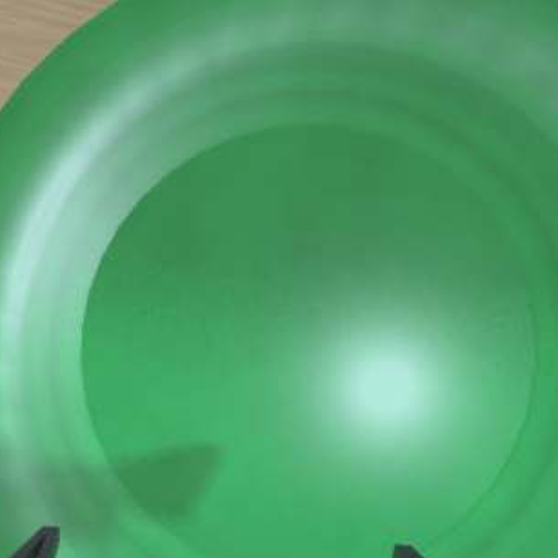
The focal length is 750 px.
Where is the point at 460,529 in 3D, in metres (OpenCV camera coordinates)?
(0.053, 0.073, 0.223)

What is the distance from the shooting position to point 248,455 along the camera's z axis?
0.779 feet

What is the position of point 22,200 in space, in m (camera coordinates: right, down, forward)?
(-0.088, -0.027, 0.253)

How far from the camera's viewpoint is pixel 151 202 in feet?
0.842

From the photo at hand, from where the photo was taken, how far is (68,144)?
0.254m

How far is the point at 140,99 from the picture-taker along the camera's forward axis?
0.254m

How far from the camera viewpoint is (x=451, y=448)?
0.228 metres

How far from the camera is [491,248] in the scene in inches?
9.26

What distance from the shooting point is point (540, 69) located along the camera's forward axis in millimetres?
229

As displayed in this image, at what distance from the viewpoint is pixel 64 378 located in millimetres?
250

